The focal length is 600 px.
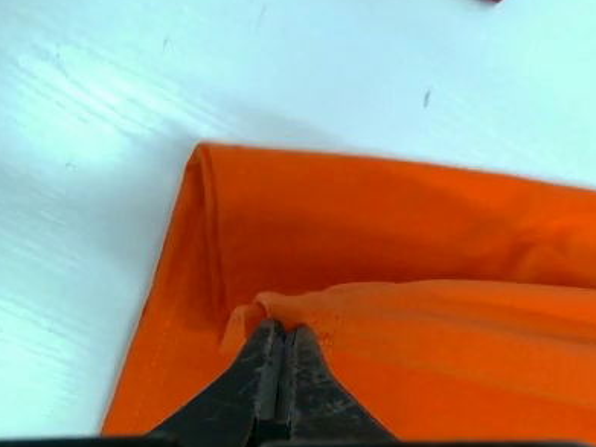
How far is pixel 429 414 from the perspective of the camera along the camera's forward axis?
27.8cm

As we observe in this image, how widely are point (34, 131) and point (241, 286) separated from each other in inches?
4.03

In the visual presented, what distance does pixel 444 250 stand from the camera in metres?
0.276

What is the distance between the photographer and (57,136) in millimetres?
239

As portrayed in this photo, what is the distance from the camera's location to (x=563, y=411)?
0.298 metres

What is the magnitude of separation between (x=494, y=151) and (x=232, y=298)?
0.141 m

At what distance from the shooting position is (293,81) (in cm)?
25.8

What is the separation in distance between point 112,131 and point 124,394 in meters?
0.110

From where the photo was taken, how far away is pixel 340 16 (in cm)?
26.1

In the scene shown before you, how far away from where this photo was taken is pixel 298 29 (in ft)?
0.844

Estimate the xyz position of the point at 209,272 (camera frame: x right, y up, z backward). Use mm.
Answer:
(-37, -21, -254)

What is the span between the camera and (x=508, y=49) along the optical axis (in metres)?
0.280

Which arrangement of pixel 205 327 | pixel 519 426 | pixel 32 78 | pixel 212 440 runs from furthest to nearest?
1. pixel 519 426
2. pixel 205 327
3. pixel 32 78
4. pixel 212 440

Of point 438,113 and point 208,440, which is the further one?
point 438,113

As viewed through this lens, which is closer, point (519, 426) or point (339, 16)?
point (339, 16)

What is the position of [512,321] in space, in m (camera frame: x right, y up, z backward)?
(0.103, -0.047, -0.281)

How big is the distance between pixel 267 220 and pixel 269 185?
15mm

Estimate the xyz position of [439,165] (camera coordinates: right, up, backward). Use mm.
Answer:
(65, 26, -276)

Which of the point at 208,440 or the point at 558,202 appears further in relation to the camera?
the point at 558,202

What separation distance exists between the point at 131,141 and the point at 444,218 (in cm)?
14.1

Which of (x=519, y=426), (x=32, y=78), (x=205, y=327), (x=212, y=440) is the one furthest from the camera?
(x=519, y=426)

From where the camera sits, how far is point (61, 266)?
0.798 feet

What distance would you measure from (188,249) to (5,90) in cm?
9.2
